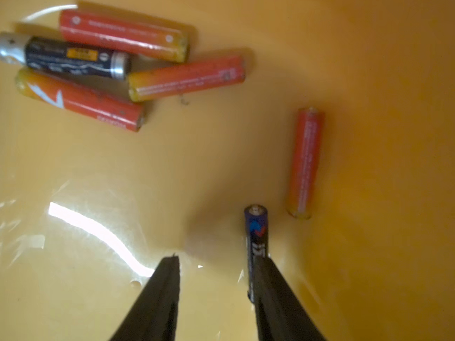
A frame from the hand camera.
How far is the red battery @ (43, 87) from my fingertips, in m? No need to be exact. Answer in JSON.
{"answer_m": 0.09}

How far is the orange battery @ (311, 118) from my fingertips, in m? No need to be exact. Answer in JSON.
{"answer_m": 0.07}

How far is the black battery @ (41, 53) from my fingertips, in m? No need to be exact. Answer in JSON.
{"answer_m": 0.10}

